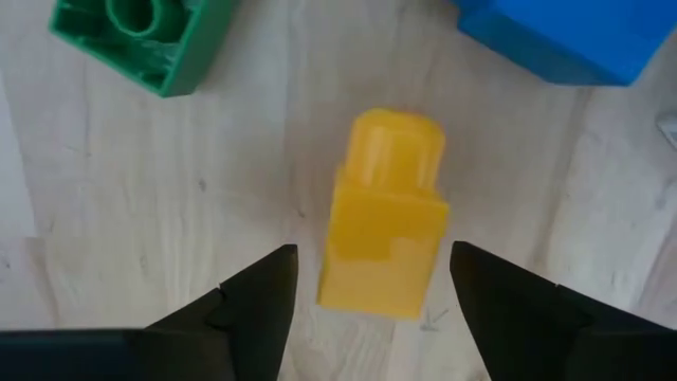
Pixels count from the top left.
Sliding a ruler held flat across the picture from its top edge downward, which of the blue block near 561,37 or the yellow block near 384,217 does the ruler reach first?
The blue block.
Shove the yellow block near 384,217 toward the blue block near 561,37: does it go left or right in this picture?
Right.
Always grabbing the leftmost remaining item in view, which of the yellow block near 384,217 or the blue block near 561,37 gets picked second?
The blue block.
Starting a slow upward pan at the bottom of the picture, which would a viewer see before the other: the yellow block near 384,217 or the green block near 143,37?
The yellow block.
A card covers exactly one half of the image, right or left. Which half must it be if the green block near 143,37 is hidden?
Left.
